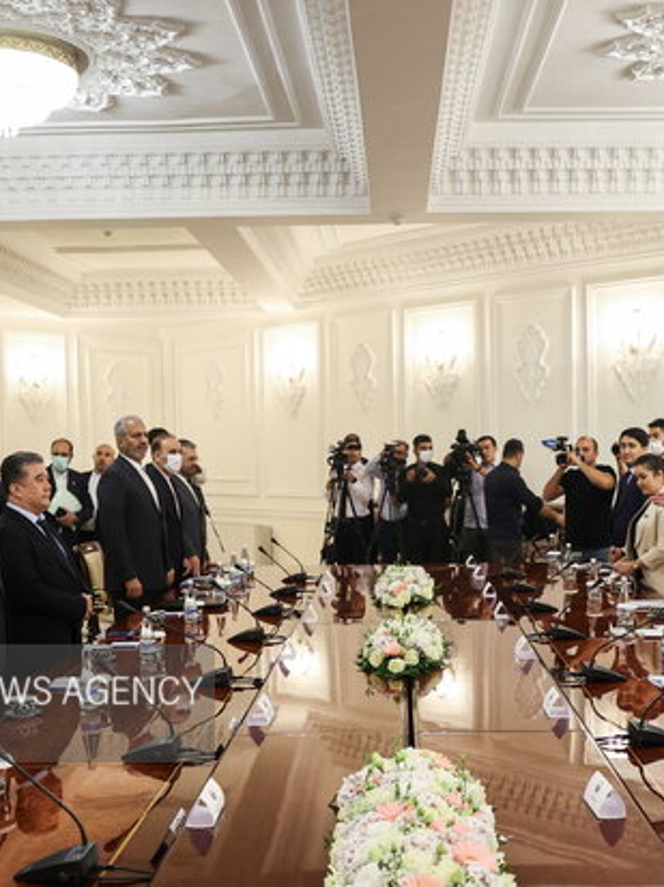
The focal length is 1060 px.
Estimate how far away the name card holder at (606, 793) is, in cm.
196.7
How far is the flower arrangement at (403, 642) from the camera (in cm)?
297.5
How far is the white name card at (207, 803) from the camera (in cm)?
194.0
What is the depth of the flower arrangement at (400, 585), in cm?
442.4
